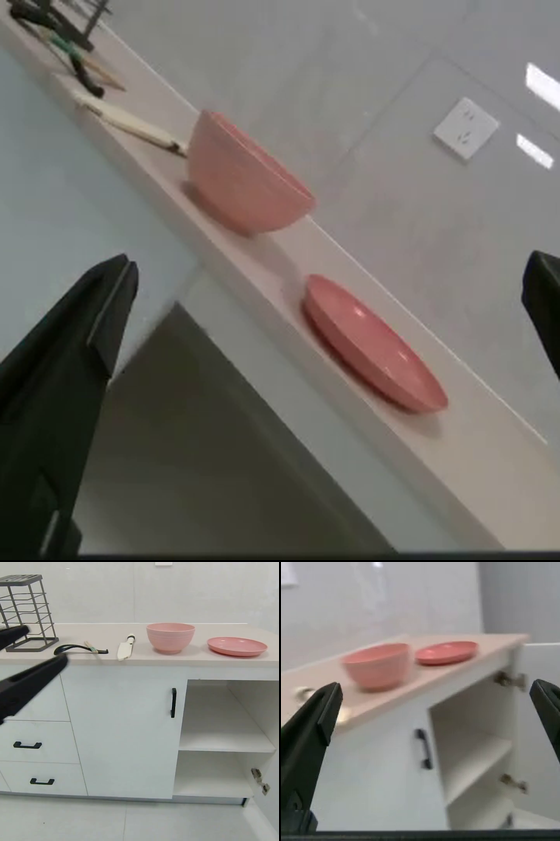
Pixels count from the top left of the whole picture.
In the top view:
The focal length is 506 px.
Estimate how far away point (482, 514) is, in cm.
36.2
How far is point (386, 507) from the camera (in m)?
0.379
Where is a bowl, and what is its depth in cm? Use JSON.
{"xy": [244, 176], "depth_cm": 46.4}
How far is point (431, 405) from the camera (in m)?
0.432
